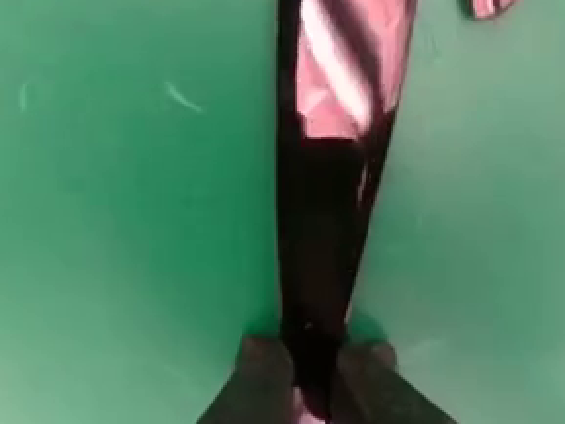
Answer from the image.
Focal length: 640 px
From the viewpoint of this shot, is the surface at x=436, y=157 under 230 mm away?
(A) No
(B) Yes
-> B
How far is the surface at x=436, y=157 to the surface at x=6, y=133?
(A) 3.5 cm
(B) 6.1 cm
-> B
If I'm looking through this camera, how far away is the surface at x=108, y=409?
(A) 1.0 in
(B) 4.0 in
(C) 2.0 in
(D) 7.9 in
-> B
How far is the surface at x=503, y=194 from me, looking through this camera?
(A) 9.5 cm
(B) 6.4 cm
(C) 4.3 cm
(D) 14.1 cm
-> A
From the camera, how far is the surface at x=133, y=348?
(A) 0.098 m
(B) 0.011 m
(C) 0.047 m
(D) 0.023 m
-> A
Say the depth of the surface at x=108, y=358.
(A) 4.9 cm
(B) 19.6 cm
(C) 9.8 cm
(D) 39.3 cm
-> C
